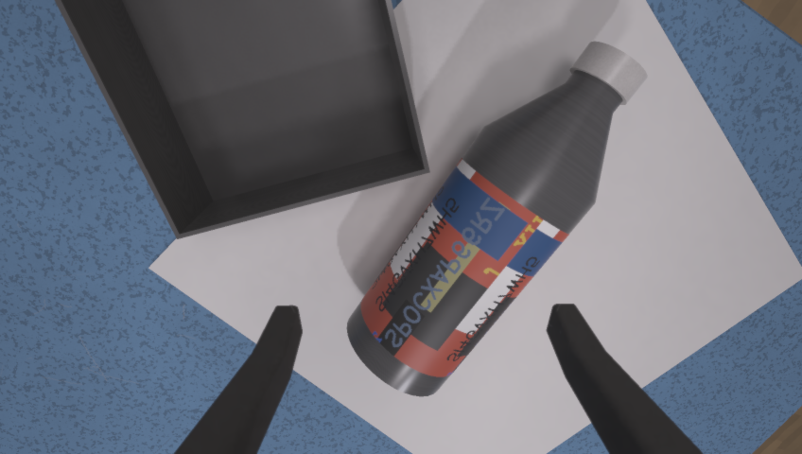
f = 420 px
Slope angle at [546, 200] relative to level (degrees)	4 degrees
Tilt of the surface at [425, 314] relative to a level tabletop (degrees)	24 degrees
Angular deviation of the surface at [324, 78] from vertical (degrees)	90 degrees
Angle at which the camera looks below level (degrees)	67 degrees
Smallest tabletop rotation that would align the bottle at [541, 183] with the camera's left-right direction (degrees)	57 degrees
